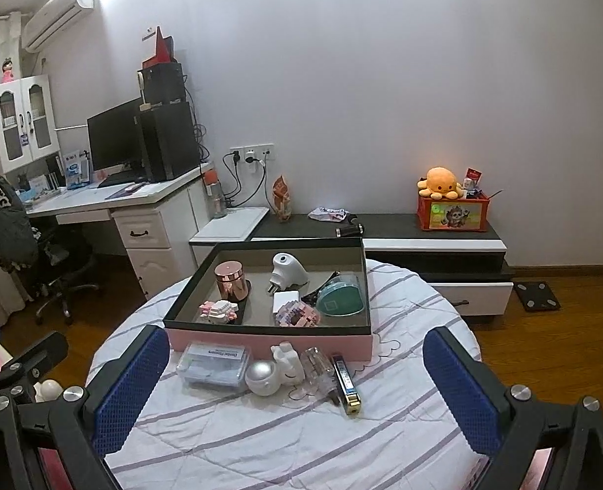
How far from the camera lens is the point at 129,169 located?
1663mm

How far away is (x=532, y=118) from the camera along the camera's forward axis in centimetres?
113.3

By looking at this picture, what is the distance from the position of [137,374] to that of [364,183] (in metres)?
1.528

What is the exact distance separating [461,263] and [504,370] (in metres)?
0.523

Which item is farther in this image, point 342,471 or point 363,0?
point 363,0

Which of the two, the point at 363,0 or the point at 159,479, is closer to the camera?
the point at 159,479

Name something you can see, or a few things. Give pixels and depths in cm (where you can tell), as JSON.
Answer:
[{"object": "harmonica", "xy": [345, 381], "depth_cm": 32.2}, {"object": "round table", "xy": [300, 457], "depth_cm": 25.4}, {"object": "silver ball", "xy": [263, 373], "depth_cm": 32.5}, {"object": "low cabinet", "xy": [422, 245], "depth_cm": 121.8}, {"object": "clear box", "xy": [214, 363]}, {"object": "clear bottle", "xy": [317, 366]}]

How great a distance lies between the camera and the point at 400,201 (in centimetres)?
152.0

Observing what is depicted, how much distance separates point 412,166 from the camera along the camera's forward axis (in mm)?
1425

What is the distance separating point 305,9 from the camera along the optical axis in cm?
114.8

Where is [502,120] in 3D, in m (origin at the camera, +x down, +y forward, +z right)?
(-0.622, 1.193, 1.013)

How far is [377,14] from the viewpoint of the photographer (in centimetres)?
109.8

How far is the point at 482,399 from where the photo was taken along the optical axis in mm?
66

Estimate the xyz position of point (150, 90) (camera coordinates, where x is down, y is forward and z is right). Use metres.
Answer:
(-0.745, 1.197, -0.724)

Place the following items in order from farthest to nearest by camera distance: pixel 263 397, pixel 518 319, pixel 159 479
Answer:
pixel 518 319, pixel 263 397, pixel 159 479

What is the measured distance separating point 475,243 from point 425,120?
24.76 inches

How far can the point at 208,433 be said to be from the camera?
0.930 feet

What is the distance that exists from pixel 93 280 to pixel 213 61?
181.6 centimetres
